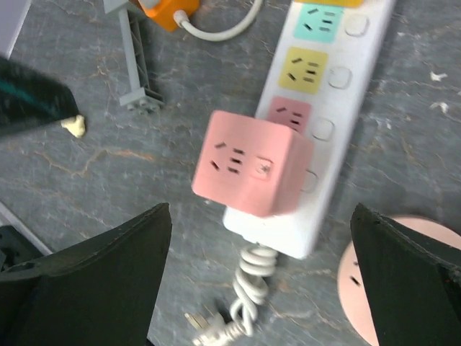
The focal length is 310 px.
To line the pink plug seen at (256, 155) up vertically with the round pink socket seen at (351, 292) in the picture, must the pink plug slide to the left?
no

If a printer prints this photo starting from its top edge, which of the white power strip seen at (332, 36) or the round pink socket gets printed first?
the white power strip

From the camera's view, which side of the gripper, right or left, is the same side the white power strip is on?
right

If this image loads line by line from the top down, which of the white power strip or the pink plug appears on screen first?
the white power strip

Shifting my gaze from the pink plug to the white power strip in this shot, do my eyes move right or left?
right

